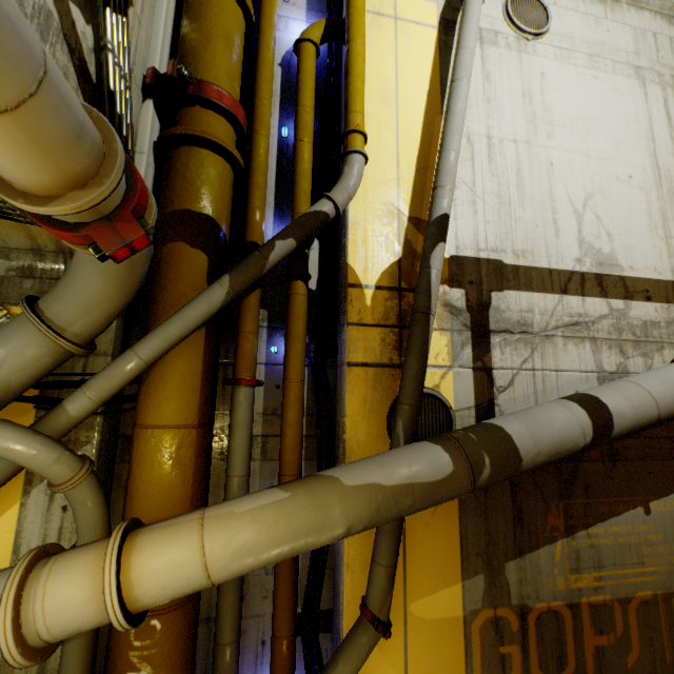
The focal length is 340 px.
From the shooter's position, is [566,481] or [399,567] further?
[566,481]

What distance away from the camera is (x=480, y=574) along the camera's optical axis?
3721mm

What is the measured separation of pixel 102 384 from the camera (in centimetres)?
296

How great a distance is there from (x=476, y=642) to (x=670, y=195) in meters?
6.85

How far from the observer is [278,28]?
495 cm

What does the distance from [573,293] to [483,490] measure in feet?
9.55

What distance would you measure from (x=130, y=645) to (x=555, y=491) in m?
4.59

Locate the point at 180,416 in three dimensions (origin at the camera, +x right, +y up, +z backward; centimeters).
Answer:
(-148, -75, -319)

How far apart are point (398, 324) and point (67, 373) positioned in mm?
3461

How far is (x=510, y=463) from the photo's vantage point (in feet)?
8.86

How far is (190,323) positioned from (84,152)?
180 centimetres

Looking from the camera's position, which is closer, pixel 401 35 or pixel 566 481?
pixel 566 481

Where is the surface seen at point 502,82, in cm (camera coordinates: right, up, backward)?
(247, 379, -502)

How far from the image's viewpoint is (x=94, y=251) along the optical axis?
1.94 m

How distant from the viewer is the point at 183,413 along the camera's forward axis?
3.20 metres

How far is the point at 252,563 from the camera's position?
2258mm

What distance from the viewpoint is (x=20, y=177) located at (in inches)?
59.9

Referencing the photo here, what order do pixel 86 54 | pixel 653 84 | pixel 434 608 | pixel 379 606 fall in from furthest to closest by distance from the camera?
pixel 653 84 → pixel 434 608 → pixel 379 606 → pixel 86 54

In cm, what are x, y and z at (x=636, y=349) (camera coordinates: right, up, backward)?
(414, -17, -465)

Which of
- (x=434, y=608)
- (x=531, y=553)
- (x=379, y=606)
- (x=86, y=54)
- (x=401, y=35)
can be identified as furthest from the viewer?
(x=401, y=35)

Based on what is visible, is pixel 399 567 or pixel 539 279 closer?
pixel 399 567

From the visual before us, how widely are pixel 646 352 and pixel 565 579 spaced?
10.4 feet

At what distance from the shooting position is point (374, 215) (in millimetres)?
4223
